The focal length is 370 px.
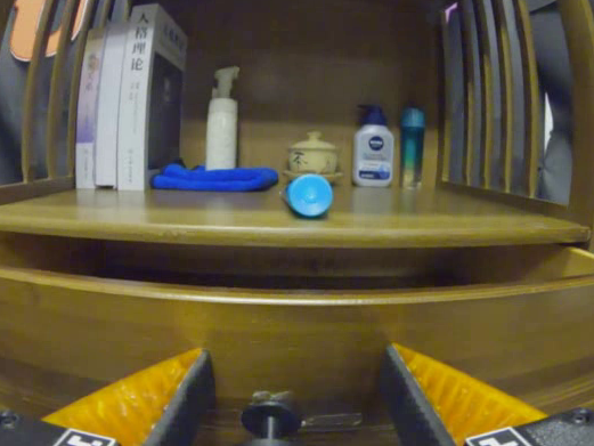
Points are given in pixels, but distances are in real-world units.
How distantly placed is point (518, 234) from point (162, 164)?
42.9 cm

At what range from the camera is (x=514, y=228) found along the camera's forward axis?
24.1 centimetres

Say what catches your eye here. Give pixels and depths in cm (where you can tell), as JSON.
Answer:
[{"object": "countertop", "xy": [424, 226], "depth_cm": 25.1}, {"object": "pump bottle", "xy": [221, 119], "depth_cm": 50.5}, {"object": "drawer knob", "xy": [271, 438]}, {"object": "small lidded pot", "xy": [314, 153], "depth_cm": 48.9}, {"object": "blue cloth", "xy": [213, 177], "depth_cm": 42.8}]

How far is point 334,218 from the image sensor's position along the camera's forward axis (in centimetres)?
27.7

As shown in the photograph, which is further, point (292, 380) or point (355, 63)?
point (355, 63)

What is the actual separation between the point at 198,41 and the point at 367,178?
0.376 meters

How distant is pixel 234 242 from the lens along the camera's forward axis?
0.745ft

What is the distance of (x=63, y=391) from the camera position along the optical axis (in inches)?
5.84

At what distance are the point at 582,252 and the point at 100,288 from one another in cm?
33.1

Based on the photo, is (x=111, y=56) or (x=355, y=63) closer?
(x=111, y=56)

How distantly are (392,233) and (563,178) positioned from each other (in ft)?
2.676

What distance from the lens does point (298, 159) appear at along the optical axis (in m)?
0.499

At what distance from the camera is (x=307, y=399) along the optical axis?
0.151m

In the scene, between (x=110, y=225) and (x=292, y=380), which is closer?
(x=292, y=380)

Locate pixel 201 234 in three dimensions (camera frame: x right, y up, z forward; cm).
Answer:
(-6.0, -0.8, 22.5)

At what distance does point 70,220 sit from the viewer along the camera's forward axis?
0.752ft

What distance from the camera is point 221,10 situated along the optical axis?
504 mm

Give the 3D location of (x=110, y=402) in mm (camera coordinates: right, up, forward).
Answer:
(-61, -68, 94)
